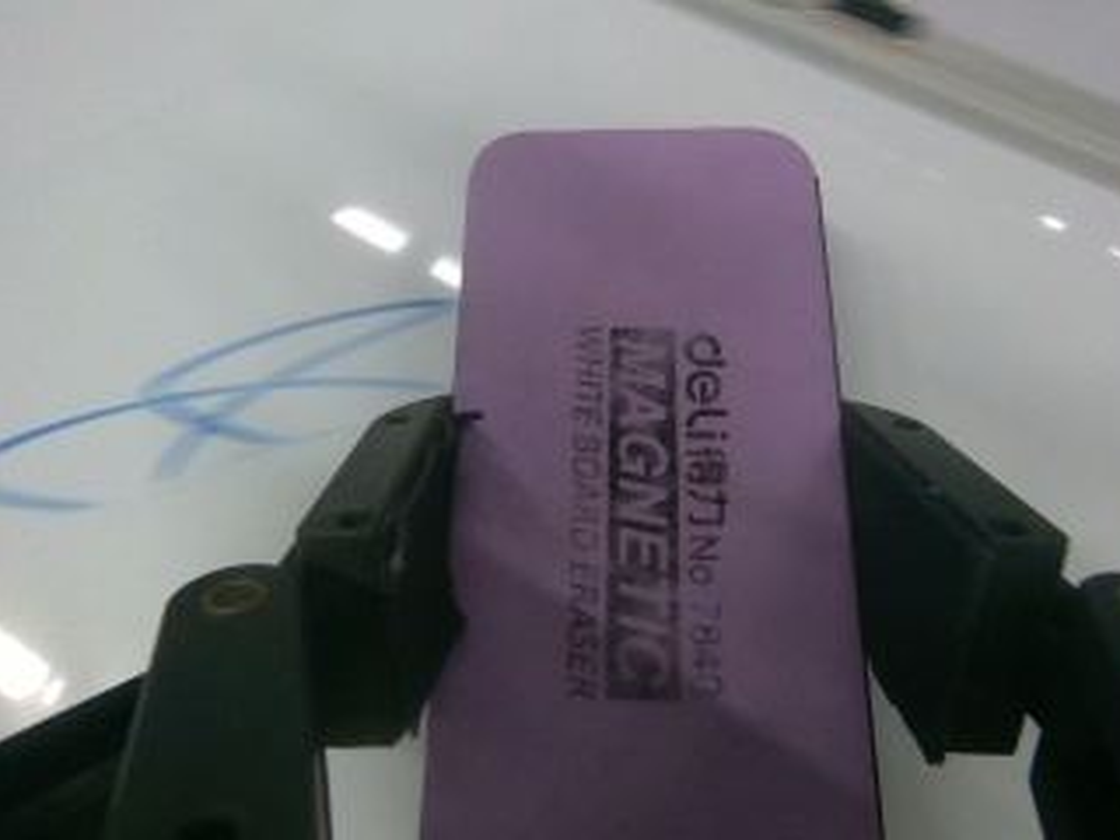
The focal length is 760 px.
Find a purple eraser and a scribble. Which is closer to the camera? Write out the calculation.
Purple eraser: at (652, 715), depth: about 7.8 cm
Scribble: at (166, 400), depth: about 12.9 cm
Comparison: 7.8 < 12.9
Closer: purple eraser
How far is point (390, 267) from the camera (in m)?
0.14
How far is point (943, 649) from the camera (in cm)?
7.1
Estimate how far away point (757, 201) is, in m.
0.09
